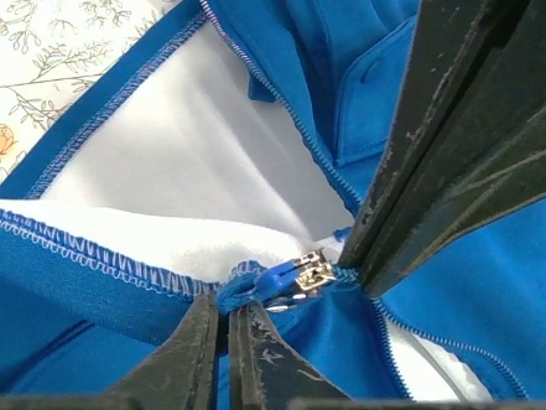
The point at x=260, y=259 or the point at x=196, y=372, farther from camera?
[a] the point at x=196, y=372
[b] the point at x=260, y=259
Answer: [b]
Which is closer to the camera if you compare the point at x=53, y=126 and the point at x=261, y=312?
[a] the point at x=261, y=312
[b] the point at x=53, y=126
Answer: [a]
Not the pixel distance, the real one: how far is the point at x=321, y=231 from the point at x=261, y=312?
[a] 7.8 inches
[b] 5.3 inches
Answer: [a]
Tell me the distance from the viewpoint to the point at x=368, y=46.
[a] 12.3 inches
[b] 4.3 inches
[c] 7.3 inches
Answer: [a]
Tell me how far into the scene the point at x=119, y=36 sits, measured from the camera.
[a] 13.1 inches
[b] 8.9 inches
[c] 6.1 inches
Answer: [a]
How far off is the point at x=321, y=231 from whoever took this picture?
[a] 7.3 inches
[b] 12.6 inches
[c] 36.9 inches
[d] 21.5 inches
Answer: [b]
